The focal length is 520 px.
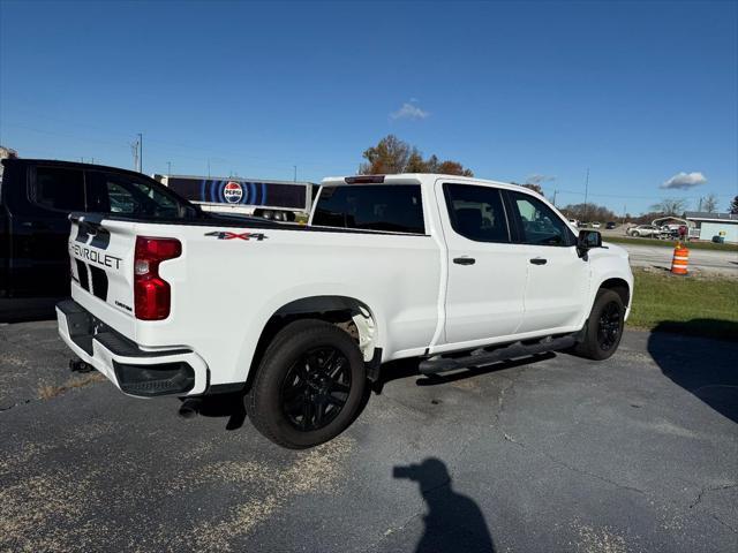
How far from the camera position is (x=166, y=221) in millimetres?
3371

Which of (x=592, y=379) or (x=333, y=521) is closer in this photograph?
(x=333, y=521)

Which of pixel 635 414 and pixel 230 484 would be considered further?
pixel 635 414

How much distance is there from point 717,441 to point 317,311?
3.25 meters

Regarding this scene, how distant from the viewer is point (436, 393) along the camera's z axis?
15.9 feet

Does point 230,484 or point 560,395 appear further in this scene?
point 560,395

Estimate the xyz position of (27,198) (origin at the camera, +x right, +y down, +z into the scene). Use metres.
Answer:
(-3.70, -0.84, 5.65)

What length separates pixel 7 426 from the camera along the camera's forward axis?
3.71 metres

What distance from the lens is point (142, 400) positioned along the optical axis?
4.29 metres

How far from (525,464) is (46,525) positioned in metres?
2.83

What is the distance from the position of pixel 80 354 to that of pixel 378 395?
7.94 ft

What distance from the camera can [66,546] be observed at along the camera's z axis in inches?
98.3

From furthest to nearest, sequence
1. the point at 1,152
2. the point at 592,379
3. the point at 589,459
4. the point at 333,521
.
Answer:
the point at 1,152 > the point at 592,379 > the point at 589,459 > the point at 333,521

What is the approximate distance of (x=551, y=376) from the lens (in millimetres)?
5559

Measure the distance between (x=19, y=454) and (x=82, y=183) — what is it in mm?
3663

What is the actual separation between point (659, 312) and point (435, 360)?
7.04 metres

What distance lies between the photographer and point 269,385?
328 centimetres

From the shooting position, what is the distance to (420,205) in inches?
172

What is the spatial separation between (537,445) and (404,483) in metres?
1.19

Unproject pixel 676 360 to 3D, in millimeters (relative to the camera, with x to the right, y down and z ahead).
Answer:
(3803, 1035, 6469)

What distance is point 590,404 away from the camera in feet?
15.6

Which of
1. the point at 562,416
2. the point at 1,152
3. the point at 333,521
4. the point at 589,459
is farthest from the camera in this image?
the point at 1,152

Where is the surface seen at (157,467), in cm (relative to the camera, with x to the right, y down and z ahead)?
(-133, 120, 329)
